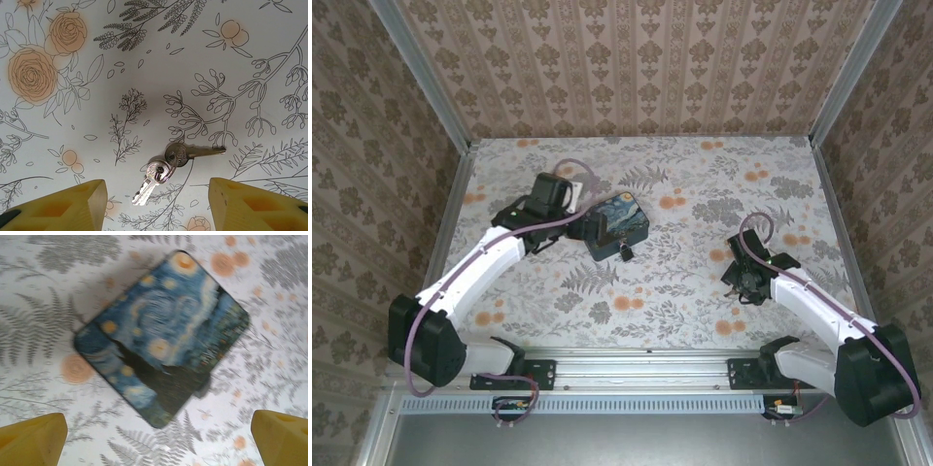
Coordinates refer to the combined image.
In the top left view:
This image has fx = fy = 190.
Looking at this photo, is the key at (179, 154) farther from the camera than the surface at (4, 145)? No.
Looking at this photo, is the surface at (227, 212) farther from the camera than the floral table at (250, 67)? No.
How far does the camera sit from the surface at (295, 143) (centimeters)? 11.4
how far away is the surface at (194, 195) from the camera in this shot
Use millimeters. 129
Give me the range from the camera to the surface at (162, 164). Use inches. 5.1
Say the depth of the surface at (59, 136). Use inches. 5.4
